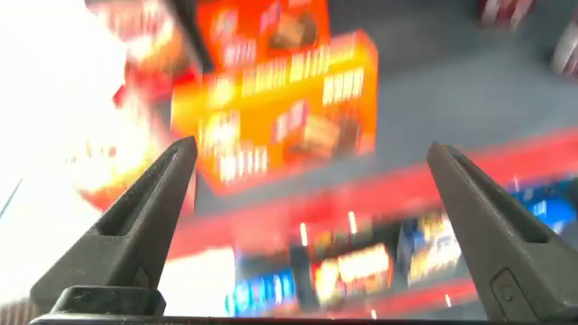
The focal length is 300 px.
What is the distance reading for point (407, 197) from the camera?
236mm

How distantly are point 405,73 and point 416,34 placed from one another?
0.250ft

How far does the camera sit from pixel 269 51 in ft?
1.24

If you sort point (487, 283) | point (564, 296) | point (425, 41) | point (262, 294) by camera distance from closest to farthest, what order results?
point (564, 296)
point (487, 283)
point (425, 41)
point (262, 294)

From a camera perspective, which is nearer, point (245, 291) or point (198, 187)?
point (198, 187)

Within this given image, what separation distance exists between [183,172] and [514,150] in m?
0.24

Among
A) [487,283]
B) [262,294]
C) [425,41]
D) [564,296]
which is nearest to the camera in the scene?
[564,296]

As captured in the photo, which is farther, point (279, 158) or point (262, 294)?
point (262, 294)

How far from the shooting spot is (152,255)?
9.0 centimetres

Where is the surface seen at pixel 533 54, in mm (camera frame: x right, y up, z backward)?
(250, 111, -305)

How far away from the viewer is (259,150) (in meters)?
0.22

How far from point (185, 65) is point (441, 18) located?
1.045ft

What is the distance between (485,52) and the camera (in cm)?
31.6

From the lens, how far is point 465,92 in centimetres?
28.3

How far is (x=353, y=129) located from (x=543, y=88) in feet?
0.64

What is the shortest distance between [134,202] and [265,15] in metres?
0.32

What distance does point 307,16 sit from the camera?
35.7 centimetres

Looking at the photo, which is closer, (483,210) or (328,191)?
(483,210)

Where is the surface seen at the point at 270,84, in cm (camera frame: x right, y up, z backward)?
(-1.0, 4.6, -18.0)

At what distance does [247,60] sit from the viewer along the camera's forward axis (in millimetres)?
380

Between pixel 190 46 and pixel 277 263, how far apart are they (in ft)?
1.44

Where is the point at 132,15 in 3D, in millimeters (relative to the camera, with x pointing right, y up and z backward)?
(-162, 152, -311)

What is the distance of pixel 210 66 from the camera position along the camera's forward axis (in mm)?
377
